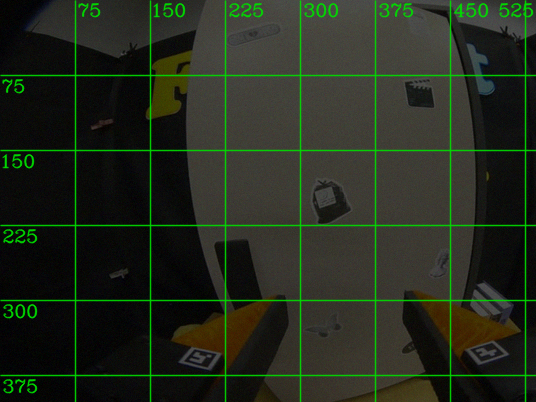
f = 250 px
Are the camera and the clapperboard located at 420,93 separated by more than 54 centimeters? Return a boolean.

false

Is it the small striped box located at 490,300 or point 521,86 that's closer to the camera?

It looks like the small striped box located at 490,300 is nearer.

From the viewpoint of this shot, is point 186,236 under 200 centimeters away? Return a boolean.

true

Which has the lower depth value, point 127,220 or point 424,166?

Should be point 424,166.

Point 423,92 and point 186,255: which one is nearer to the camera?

That would be point 423,92.

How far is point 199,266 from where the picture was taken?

Close to 87.1 centimeters.

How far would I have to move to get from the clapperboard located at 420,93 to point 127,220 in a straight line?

roughly 102.6 centimeters

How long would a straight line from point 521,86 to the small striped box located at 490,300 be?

My estimate is 88.9 centimeters.

